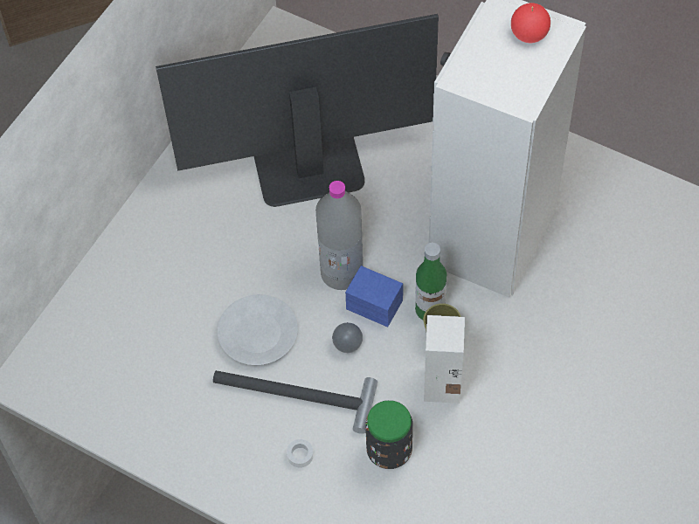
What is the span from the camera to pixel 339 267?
308.1 centimetres

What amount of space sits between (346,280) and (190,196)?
40.8 cm

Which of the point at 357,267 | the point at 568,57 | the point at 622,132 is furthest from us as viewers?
the point at 622,132

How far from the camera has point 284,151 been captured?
131.02 inches

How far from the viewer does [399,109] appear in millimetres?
3205

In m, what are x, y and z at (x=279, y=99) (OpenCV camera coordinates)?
(-0.140, -0.325, 3.087)

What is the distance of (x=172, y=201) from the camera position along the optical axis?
129.16 inches

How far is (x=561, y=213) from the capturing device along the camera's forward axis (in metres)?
3.24

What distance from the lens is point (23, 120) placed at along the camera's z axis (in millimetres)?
2769

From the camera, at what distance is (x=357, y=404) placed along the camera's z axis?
9.832 ft

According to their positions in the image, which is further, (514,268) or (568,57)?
(514,268)

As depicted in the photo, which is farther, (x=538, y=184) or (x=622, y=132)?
(x=622, y=132)

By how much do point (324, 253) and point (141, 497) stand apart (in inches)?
43.89

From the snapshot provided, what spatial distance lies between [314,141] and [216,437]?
0.65 metres

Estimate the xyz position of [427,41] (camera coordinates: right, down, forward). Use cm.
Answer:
(15.3, -43.3, 303.5)

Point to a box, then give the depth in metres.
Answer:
[444, 358], 2.862 metres

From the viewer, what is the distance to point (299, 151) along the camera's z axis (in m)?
3.21

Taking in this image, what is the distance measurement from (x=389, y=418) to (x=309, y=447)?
0.624ft
